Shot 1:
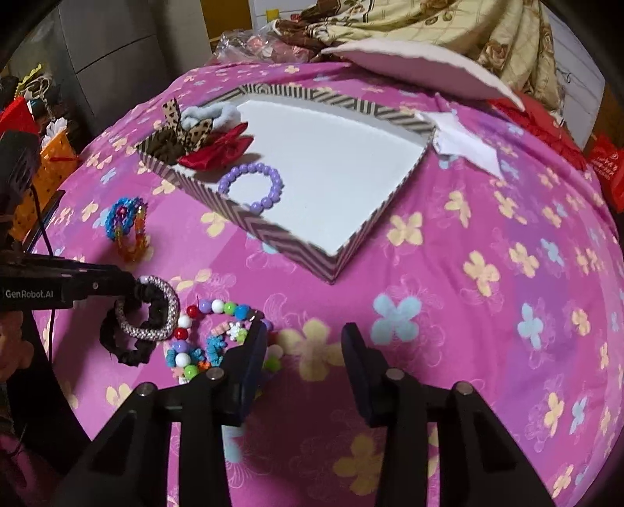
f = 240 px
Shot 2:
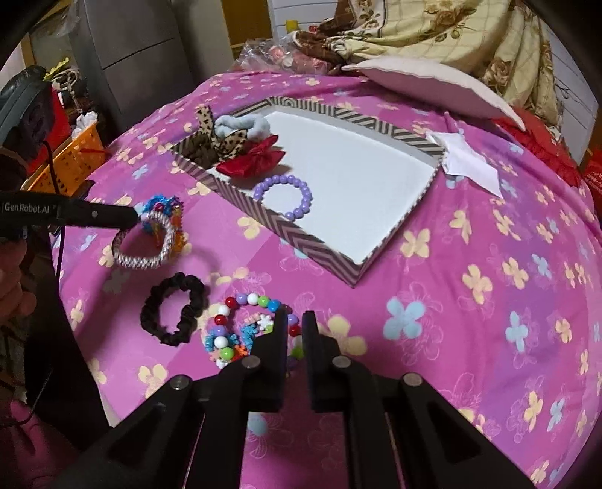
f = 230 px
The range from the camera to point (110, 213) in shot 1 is 22.1 cm.
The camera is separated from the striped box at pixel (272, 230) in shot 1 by 15.0 cm.
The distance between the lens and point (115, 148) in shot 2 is 47.6 cm.
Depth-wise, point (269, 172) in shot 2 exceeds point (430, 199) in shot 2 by 4.8 cm.
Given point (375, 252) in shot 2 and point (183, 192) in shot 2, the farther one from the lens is point (183, 192) in shot 2.
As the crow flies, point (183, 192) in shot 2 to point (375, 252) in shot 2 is 25.3 cm.
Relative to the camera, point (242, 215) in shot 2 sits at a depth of 23.9 cm.
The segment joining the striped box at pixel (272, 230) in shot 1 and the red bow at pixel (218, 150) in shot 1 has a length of 13.6 cm.
